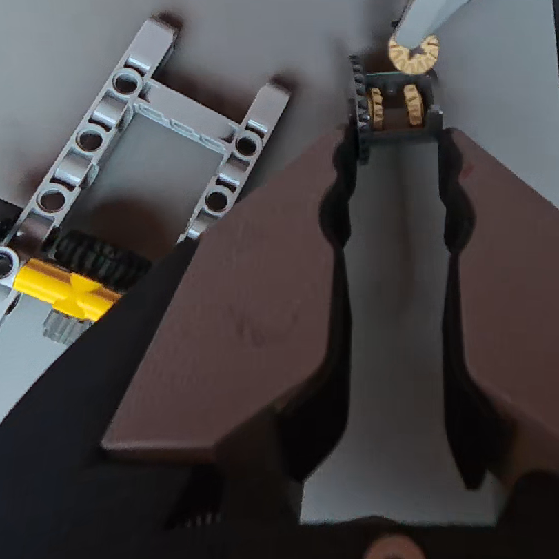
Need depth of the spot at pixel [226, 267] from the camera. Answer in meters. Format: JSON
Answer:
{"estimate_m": 0.094}
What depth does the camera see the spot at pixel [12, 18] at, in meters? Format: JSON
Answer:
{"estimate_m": 0.145}
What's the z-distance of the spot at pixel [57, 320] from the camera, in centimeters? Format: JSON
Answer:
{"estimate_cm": 15.2}
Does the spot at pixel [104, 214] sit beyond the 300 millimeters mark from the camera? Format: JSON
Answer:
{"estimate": false}
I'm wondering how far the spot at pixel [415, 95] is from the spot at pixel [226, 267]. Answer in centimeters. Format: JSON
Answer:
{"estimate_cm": 7.7}
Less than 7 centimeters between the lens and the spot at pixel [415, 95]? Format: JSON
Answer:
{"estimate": false}
